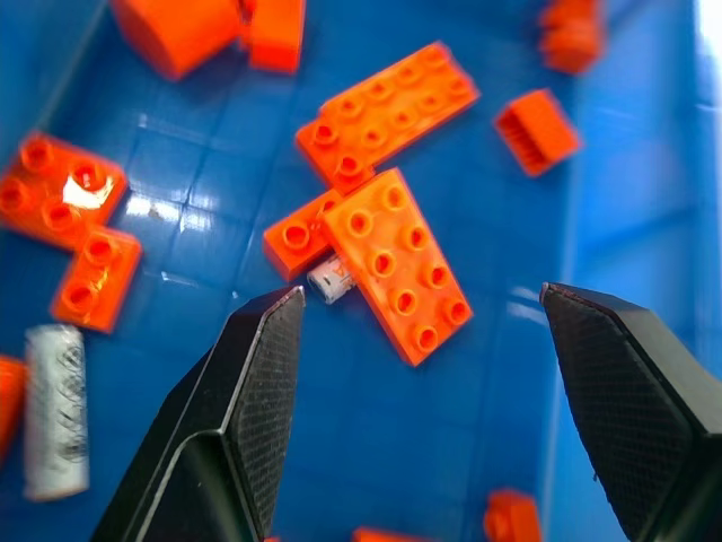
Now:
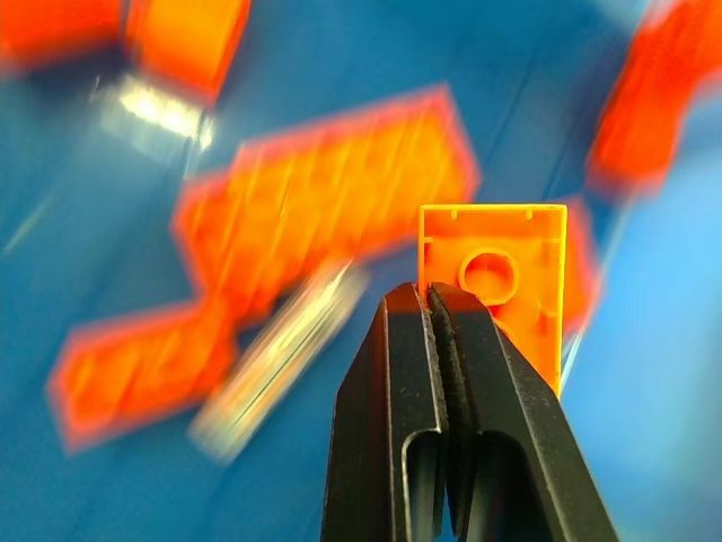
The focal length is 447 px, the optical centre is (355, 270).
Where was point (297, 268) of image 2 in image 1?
[380, 163]
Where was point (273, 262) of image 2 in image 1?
[366, 160]
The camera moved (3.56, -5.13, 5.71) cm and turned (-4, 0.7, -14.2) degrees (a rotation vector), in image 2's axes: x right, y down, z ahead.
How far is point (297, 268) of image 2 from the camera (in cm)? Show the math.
In image 1: (380, 163)
Lens distortion: small
Corrected for the turn = (380, 163) rotated by (4, -0.7, 14.2) degrees = (405, 139)
Shift in y = 139 − 268 = -129 px
Pixels from centre = 139 − 270 = -131 px
Depth = (focal length × move down − pixels from centre × move ahead) / shift = (447 × (-5.13) − (-131) × 5.71) / (-129) = (-2293.11 − (-748.01)) / (-129) = -1545.1 / (-129) = 12.0 cm
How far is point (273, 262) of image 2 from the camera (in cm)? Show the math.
In image 1: (366, 160)
Lens distortion: small
Corrected for the turn = (366, 160) rotated by (4, -0.7, 14.2) degrees = (392, 132)
Shift in y = 132 − 262 = -130 px
Pixels from centre = 132 − 270 = -138 px
Depth = (focal length × move down − pixels from centre × move ahead) / shift = (447 × (-5.13) − (-138) × 5.71) / (-130) = (-2293.11 − (-787.98)) / (-130) = -1505.13 / (-130) = 11.6 cm
